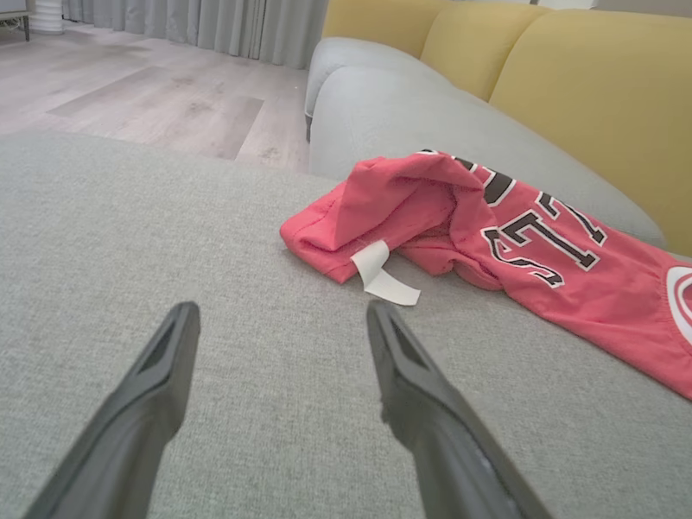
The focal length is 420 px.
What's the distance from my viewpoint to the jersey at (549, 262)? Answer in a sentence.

The distance between the camera and the jersey at (549, 262) comes out to 32.3 centimetres.

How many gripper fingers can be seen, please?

Two fingers

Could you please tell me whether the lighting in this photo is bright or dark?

Bright, soft lighting

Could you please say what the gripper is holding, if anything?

The gripper isn't holding anything.

